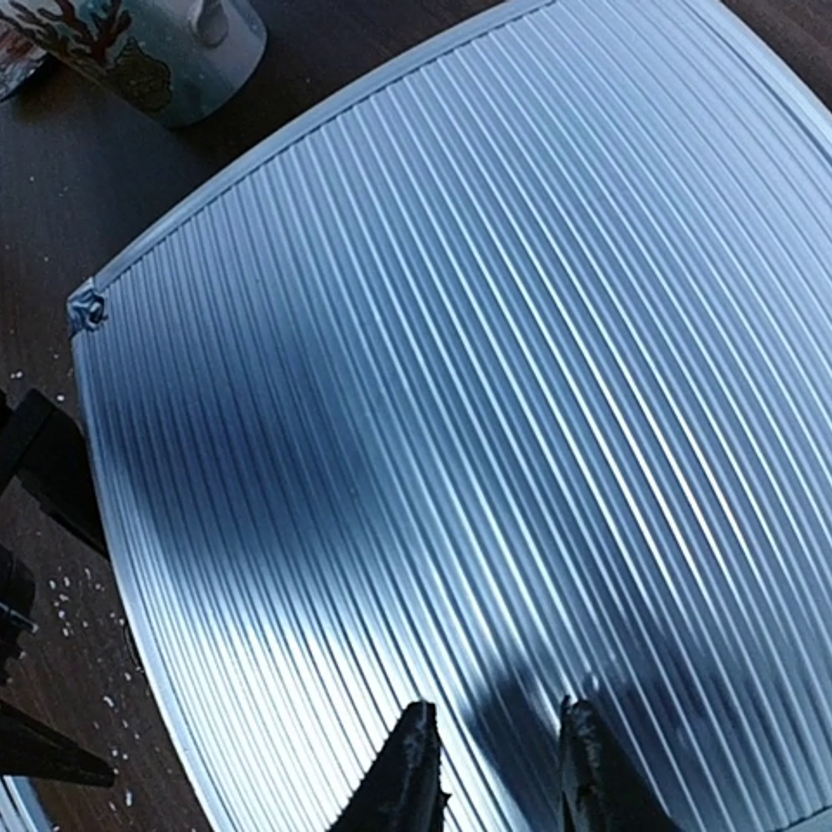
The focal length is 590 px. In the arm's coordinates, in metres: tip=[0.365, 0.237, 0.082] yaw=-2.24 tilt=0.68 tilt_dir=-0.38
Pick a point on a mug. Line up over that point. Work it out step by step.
Mug: at (175, 59)
Spot straight below the gripper: (505, 719)
Error right in the picture ≈ -0.142 m
Error up in the picture ≈ 0.227 m
Picture right, in the arm's axes = (cos(yaw), sin(yaw)) = (cos(-2.24), sin(-2.24)) = (-0.620, -0.784)
Picture up, in the arm's axes = (-sin(yaw), cos(yaw)) = (0.784, -0.620)
Move = error right × picture right + error up × picture up = -0.142 × (-0.620, -0.784) + 0.227 × (0.784, -0.620) = (0.266, -0.029) m
Goal = tip + move = (0.365, 0.237) + (0.266, -0.029) = (0.631, 0.208) m
Length of the move = √(0.266² + (-0.029)²) = 0.268 m
Lined up before the move (within 0.02 m)? 0.268 ≥ 0.02, so no
